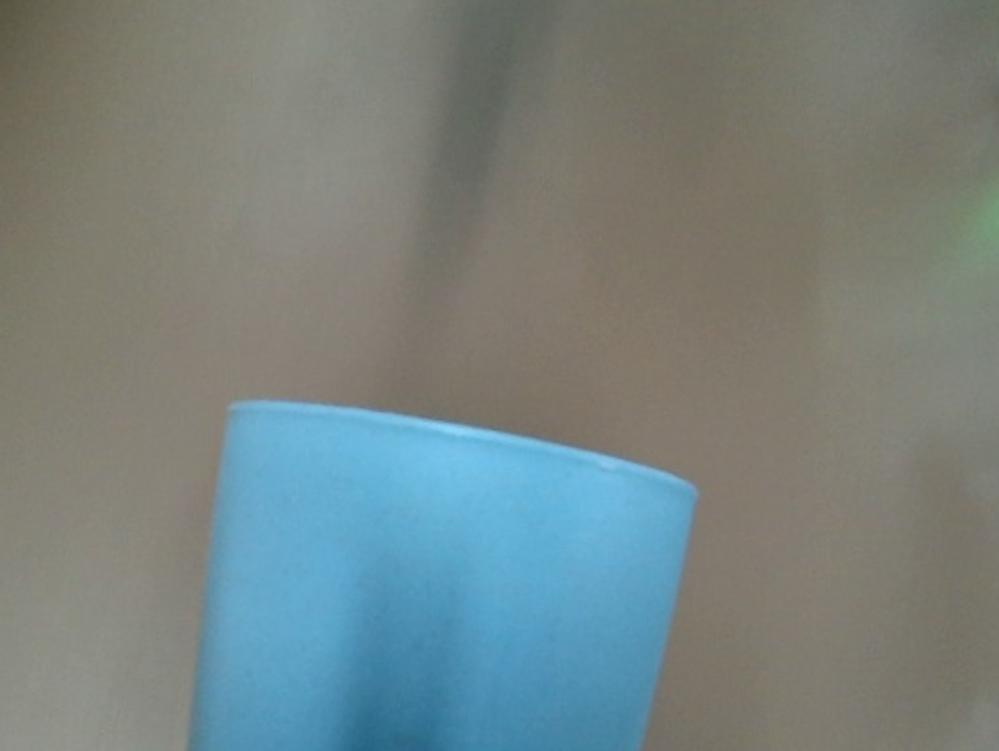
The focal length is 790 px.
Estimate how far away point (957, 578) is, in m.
0.566
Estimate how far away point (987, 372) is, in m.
0.639
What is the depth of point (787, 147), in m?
0.658
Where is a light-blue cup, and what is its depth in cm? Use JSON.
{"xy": [439, 601], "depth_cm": 9.2}
